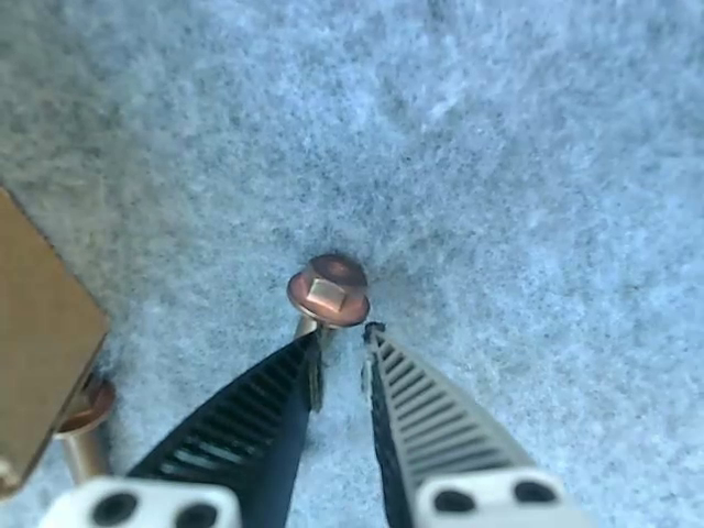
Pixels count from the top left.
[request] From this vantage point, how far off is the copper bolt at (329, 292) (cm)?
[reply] It's 11.4cm away.
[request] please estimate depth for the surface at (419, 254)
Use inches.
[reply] It's about 5.0in away.
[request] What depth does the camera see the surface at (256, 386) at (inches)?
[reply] 4.1in from the camera.
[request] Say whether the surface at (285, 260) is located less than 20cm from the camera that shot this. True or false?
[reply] true
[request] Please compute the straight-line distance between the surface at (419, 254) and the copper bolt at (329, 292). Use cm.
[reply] 2.7cm or so.
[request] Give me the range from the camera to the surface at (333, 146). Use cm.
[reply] Estimated at 11.2cm.
